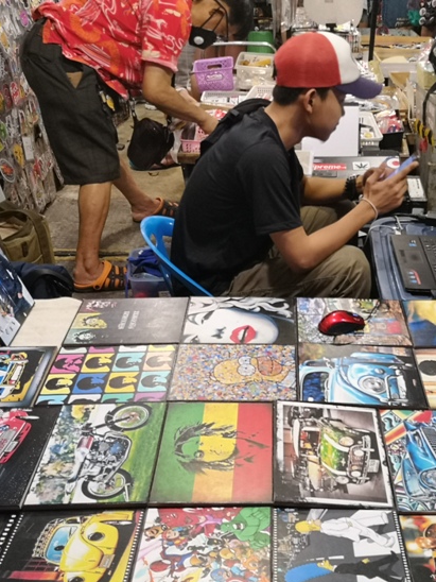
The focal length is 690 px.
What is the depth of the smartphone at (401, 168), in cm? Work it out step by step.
Edges: (386, 175), (416, 160)
Real span parallel to the image plane ≈ 9.2 cm
Span in pixels = √((416 - 386)² + (175 - 160)²) = 34 px
Depth = focal length · real span / span in pixels = 690 · 9.2 / 34 = 186.7 cm
